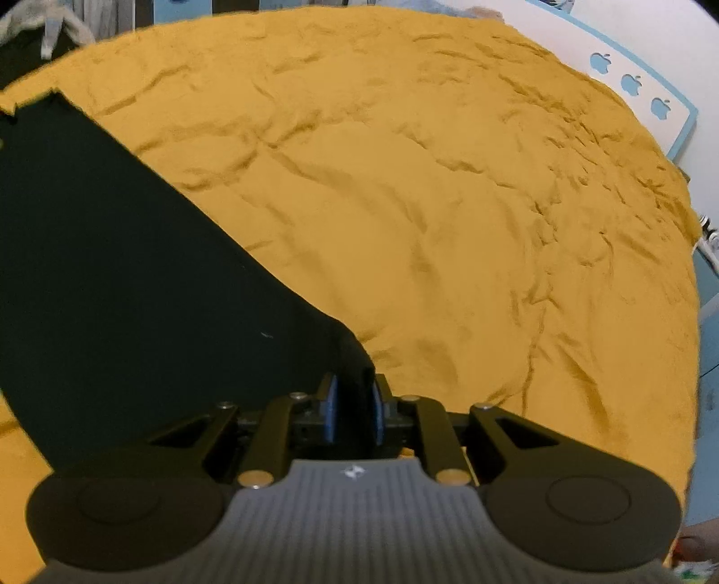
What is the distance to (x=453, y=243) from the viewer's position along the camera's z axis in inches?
11.42

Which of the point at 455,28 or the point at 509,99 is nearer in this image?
the point at 509,99

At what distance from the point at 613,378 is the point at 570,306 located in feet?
0.28

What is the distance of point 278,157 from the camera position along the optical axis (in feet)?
1.11

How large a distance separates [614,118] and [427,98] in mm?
738

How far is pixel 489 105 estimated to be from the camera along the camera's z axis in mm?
618

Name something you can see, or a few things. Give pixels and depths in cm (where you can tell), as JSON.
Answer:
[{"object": "blue headboard", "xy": [647, 99]}, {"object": "bed cover", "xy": [450, 202], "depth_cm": 33.0}, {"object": "pants", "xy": [112, 269], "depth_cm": 21.2}]

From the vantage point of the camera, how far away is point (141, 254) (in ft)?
0.74

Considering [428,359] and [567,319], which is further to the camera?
[567,319]

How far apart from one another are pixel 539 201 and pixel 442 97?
346mm

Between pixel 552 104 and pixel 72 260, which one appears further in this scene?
pixel 552 104

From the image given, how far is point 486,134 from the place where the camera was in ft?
1.61

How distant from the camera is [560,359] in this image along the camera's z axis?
0.24 meters

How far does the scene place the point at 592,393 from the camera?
220 mm

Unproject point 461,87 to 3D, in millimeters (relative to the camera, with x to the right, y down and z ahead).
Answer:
(256, -511, 667)

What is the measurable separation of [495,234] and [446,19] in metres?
1.15

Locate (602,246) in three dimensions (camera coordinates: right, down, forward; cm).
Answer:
(34.9, -7.5, 37.9)

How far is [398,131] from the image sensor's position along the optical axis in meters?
0.42
